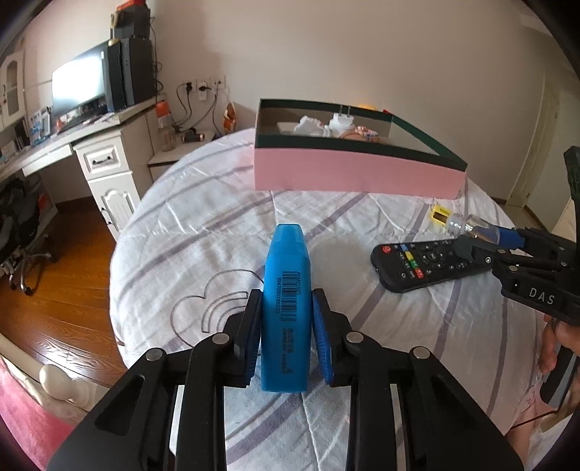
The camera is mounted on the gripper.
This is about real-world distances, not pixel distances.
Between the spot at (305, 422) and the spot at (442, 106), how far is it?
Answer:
~75.2 inches
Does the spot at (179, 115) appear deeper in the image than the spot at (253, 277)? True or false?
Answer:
True
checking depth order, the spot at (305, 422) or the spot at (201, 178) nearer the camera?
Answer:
The spot at (305, 422)
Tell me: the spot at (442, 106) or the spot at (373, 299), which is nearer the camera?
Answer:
The spot at (373, 299)
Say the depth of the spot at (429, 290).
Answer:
~5.5 inches
